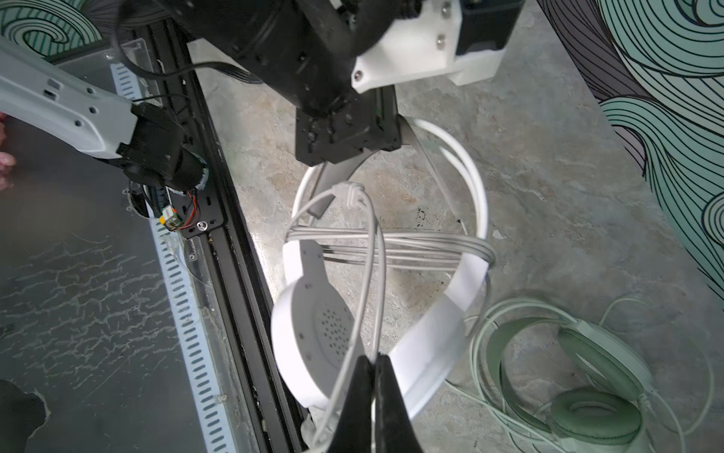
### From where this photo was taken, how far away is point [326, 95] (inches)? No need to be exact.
6 in from the camera.

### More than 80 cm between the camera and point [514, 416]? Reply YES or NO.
NO.

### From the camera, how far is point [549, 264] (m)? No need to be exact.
Approximately 0.45 m.

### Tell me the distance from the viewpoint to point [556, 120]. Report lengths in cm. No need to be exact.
50 cm from the camera.

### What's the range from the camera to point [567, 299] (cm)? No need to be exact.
About 44 cm from the camera.

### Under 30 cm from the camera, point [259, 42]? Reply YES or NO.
YES.

